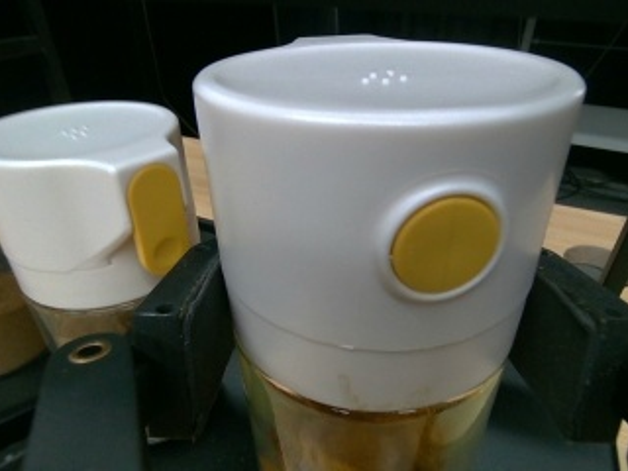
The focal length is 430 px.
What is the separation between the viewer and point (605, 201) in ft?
5.57

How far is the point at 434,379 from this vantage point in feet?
0.20

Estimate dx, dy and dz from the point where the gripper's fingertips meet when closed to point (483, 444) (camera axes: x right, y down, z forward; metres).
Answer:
(0.051, 0.070, 0.045)

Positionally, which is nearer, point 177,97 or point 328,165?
point 328,165

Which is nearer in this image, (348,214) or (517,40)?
(348,214)

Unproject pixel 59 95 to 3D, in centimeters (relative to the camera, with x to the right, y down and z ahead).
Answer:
(-16.7, -9.3, 28.6)

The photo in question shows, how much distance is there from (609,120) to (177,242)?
172.1cm

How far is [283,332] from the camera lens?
0.205ft

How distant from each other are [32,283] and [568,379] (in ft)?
0.41

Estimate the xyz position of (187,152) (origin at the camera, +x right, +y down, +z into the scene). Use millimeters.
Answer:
(-116, -77, 397)

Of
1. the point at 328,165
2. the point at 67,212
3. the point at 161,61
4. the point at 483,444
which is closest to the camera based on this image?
the point at 328,165

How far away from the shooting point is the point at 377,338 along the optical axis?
5.8 centimetres

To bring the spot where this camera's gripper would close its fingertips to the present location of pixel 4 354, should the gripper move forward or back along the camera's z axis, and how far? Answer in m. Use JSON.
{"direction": "forward", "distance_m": 0.067}

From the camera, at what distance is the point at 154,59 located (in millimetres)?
1325

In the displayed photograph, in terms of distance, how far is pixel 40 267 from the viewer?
0.356 ft

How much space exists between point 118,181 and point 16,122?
0.169 ft

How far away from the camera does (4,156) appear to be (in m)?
0.10

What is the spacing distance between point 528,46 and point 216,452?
1.74 metres

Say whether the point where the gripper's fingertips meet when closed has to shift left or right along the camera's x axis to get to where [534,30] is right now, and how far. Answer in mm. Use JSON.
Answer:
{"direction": "right", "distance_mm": 773}

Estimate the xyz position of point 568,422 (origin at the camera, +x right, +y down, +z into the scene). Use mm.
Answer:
(41, 31, 68)

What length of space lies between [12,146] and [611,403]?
135 millimetres

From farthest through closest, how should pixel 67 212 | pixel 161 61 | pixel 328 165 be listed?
1. pixel 161 61
2. pixel 67 212
3. pixel 328 165

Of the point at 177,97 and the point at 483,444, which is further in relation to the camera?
the point at 177,97

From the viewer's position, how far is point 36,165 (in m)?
0.10

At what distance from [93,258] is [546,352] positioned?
101mm

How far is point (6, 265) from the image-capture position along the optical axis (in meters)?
0.17

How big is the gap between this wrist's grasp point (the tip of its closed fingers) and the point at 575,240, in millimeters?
227
